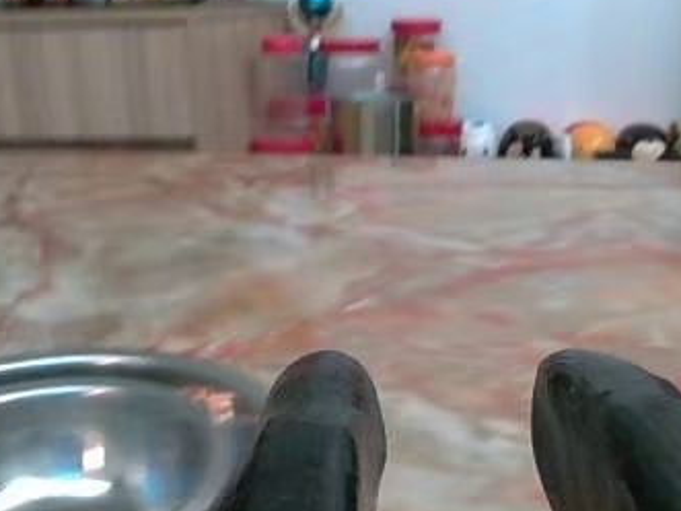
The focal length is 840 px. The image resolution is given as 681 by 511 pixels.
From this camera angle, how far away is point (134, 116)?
1199 mm

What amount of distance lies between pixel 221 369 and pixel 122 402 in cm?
3.9

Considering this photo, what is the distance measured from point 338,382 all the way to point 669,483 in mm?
36

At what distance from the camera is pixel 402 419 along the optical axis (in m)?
0.375

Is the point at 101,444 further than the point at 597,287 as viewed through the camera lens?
No

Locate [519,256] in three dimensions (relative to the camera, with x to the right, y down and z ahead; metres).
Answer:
(0.132, 0.001, 0.615)

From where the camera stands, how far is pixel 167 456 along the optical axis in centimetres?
29.4

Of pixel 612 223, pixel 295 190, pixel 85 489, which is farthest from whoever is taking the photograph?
pixel 295 190

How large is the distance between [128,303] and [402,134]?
931mm

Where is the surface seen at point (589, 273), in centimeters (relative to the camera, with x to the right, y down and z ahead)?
(17.3, 1.2, 57.6)

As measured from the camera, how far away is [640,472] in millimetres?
69

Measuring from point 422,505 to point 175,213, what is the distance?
1.683 ft

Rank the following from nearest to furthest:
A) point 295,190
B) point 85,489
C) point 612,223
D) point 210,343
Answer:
point 85,489 < point 210,343 < point 612,223 < point 295,190

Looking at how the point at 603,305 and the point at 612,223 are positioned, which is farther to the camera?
the point at 612,223

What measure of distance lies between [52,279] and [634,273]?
0.404 m

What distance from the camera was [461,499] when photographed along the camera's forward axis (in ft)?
1.023

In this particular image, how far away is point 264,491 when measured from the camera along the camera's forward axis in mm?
67

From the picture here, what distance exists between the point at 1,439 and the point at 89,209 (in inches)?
19.98

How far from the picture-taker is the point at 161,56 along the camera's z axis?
1.168 metres

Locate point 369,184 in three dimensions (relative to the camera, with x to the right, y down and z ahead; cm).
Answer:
(3.0, -7.3, 87.2)

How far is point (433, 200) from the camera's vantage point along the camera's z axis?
79.8cm

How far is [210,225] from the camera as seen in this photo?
716 mm
